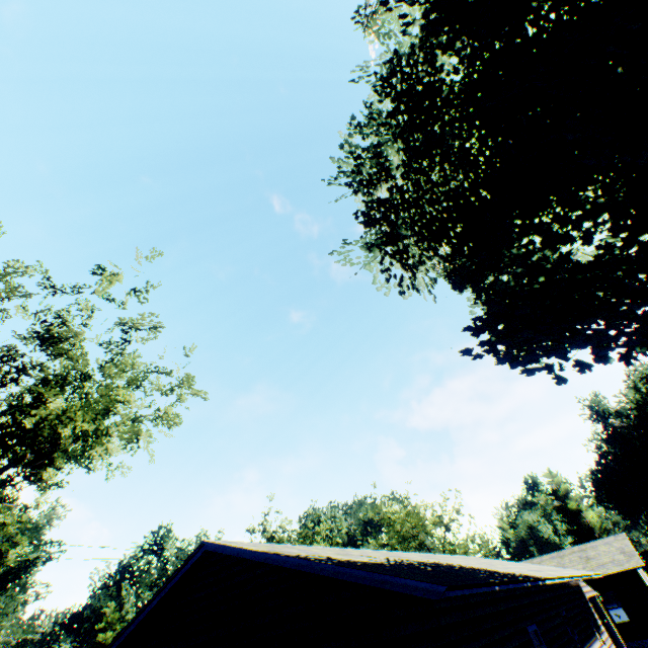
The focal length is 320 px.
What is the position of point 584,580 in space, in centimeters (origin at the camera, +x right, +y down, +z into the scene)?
(1841, 1812, 2288)

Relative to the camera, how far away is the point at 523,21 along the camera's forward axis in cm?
1108

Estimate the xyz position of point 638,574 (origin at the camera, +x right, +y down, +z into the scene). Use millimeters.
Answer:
(21589, 17209, 22250)

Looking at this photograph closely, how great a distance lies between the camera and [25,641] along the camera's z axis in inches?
2916

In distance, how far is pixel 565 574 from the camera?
1187cm

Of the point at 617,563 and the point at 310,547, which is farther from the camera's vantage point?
the point at 617,563

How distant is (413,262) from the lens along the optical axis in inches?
638

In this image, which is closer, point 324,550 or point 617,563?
point 324,550

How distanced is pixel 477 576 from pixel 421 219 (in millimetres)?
11724

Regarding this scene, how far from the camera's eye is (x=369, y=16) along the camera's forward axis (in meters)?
15.5

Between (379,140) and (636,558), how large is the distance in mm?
32677

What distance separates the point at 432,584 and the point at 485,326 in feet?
28.0

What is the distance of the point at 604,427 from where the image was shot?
69938 mm

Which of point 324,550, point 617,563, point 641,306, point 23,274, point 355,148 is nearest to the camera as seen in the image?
point 641,306

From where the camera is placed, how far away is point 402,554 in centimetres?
1345

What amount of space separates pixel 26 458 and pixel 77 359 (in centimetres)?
663

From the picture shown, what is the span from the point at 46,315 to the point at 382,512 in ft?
251

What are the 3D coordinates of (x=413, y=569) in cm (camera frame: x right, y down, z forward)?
(195, 534, 705)

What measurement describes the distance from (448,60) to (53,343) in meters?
22.7

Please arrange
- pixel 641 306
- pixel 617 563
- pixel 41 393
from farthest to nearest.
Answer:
pixel 617 563 → pixel 41 393 → pixel 641 306

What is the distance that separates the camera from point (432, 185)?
1276 cm

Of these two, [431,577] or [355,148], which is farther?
[355,148]

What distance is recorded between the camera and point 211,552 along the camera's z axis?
9.20 m
